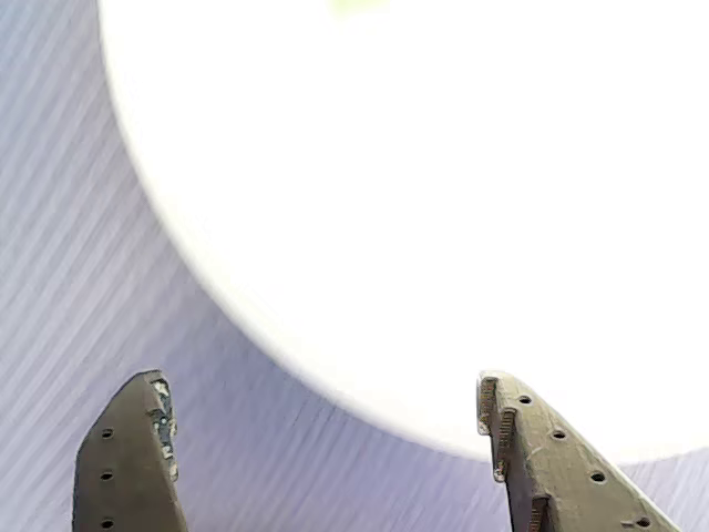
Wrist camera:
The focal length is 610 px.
Relative to the camera, the point at (396, 120) sits at a depth of 7.5 in.
The distance from the camera to the point at (675, 157) is 6.8 in.
From the lens, the point at (561, 234) is about 7.5 in away.
The depth of the point at (381, 27) is 7.2 in.
From the viewpoint of this photo, the point at (356, 126) is 7.6 in away.
The distance of the point at (675, 157) from the point at (381, 27) is about 4.0 in.
The distance from the camera to the point at (408, 145) is 7.6 in.
The photo places the point at (400, 105) at a depth of 7.5 in.
